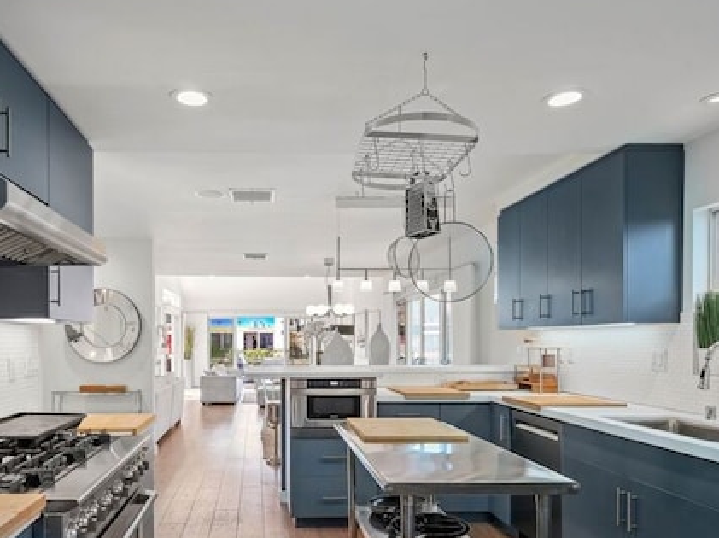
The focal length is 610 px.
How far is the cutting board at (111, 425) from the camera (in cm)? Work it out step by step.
Endpoints: (79, 424), (152, 423)
Physical size: about 33.9 cm
Size in the image = sqrt((152 - 79)^2 + (424 - 423)^2) = 73 px
Depth = focal length * physical size / size in the image = 610 * 33.9 / 73 = 283.3 cm
